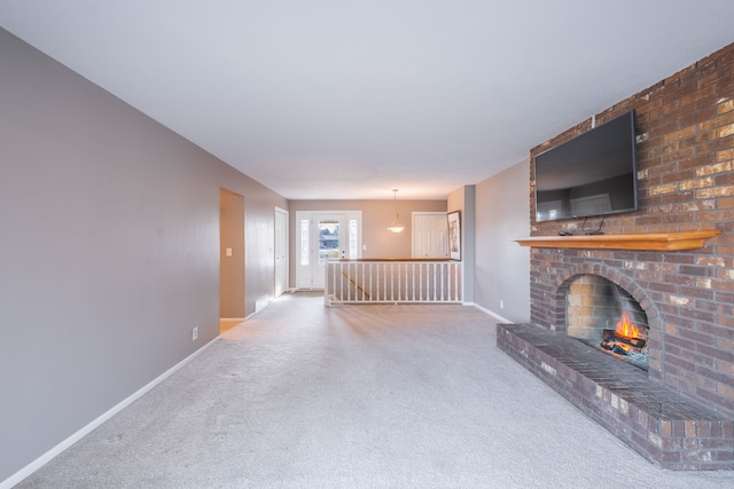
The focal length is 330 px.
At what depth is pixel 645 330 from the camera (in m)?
2.82

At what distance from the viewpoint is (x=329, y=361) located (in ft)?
11.7

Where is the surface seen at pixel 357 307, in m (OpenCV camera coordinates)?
(-0.19, 1.22, 6.43)

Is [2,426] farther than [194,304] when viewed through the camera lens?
No

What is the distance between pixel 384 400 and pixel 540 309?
2187mm

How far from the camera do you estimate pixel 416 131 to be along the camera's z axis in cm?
329

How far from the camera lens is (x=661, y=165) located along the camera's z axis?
7.63 feet

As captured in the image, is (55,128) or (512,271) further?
(512,271)

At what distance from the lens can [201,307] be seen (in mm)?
3871

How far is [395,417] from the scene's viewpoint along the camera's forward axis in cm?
242

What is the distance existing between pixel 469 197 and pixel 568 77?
421 centimetres

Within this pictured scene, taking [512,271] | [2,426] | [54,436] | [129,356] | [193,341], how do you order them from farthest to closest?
1. [512,271]
2. [193,341]
3. [129,356]
4. [54,436]
5. [2,426]

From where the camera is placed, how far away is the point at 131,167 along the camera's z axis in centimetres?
269

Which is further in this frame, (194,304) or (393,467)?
(194,304)

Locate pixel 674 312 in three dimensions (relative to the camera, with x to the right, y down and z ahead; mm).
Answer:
(2041, 449, 2205)

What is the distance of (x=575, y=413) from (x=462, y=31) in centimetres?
267

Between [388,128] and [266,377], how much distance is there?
2.65 metres

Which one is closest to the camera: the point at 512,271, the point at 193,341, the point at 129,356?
the point at 129,356

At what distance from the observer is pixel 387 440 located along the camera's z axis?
215 centimetres

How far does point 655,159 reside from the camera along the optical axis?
7.78 ft

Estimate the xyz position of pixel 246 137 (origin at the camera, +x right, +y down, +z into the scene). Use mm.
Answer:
(-1267, -1117, 3484)

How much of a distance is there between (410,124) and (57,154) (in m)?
2.59

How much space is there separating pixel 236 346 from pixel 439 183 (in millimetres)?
4375
